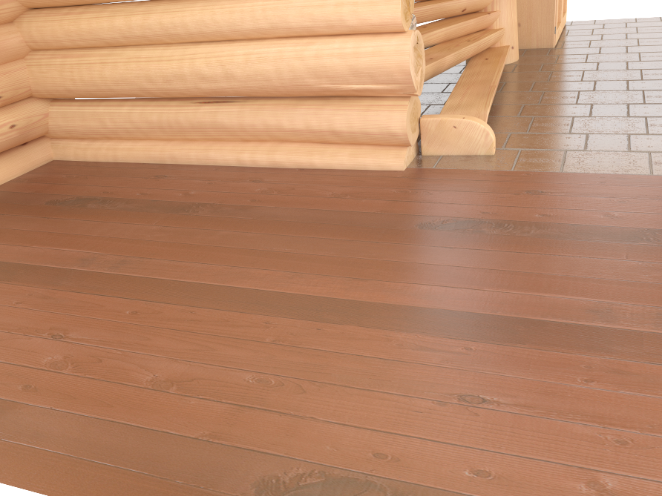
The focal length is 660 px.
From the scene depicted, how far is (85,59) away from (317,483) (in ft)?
13.6

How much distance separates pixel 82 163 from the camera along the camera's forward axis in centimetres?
537

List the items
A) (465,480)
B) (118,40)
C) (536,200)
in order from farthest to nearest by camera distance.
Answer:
(118,40) > (536,200) > (465,480)

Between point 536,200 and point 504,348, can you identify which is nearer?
point 504,348

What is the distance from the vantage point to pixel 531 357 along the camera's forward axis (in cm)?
246

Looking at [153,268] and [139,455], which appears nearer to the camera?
[139,455]

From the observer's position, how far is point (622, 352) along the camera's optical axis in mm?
2424

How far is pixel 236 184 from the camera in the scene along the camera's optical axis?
14.9 ft

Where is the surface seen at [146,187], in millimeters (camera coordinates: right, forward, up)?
(-1304, 4678, 431)

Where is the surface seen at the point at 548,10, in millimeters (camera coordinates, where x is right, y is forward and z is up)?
(2487, 7474, 2729)

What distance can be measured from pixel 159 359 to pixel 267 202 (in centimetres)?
166

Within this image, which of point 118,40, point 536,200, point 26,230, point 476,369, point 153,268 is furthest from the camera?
point 118,40

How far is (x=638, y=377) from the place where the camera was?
7.50 ft

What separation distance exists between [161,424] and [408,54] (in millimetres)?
2724

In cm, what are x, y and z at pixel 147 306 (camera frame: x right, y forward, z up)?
(-87, 313, -28)

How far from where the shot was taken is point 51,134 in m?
5.54

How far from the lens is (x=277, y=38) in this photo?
4.47 m

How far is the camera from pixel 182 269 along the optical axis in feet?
11.3

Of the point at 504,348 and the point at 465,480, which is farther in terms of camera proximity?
the point at 504,348

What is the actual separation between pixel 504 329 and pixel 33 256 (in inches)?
106

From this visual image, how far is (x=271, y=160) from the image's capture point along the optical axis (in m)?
4.75

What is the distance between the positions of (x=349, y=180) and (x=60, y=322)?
2.05 meters

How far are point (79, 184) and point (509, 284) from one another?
3363 millimetres
